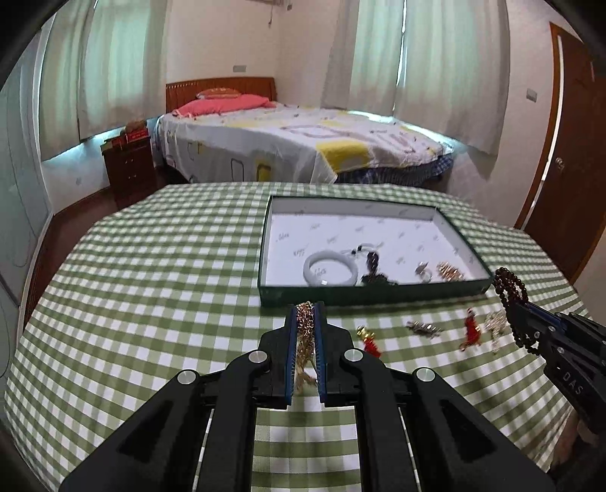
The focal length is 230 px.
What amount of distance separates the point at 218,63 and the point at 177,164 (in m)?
1.456

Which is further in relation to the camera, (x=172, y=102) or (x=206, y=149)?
(x=172, y=102)

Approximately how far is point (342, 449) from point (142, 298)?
27.3 centimetres

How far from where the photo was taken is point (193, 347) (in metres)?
0.198

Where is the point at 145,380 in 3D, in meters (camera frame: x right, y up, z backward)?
(-0.155, -0.123, -0.158)

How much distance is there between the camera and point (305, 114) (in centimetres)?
135.4

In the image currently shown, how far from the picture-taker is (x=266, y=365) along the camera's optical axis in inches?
2.72

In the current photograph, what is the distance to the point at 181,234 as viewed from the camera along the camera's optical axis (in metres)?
0.343

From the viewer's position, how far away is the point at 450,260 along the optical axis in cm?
33.4

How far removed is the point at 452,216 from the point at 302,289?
424 millimetres

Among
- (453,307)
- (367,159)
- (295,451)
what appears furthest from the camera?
(367,159)

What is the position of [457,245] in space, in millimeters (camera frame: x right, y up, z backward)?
(267, 13, -349)

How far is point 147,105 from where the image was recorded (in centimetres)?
144.0

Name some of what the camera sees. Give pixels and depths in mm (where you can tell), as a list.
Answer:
- red ornament [472, 329]: 219 mm
- ring [423, 271]
- green box [364, 293]: 243 mm
- red tassel charm [369, 341]: 215 mm
- beads [511, 288]
- white bangle [330, 269]

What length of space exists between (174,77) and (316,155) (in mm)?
2216

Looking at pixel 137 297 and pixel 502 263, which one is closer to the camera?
pixel 137 297

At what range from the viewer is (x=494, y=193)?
1.284 meters

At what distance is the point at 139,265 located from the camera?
279 millimetres
